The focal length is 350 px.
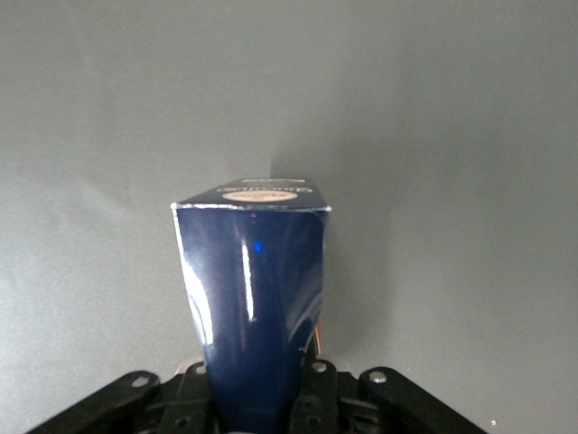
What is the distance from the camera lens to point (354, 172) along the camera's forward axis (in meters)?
0.247

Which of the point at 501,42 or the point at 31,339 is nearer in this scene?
the point at 501,42

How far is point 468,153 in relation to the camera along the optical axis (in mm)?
242

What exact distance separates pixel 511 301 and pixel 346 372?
19.1 centimetres

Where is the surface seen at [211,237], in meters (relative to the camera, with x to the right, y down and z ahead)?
(-0.023, 0.004, 0.099)

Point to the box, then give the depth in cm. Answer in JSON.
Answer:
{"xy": [254, 298], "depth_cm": 10.1}

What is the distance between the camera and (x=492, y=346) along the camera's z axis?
10.07 inches

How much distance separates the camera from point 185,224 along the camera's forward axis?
10.0 cm

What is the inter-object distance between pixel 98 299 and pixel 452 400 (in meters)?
0.277

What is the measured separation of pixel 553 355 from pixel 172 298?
284 millimetres

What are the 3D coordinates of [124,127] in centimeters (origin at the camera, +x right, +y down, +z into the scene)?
(-12.0, -6.7, 25.0)

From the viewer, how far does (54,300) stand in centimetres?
26.6

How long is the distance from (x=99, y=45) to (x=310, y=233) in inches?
9.39

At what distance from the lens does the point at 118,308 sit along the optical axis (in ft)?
0.867

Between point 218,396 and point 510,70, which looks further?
point 510,70

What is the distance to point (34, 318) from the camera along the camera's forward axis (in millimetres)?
268

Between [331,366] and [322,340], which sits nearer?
[331,366]

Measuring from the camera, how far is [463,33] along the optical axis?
9.22 inches
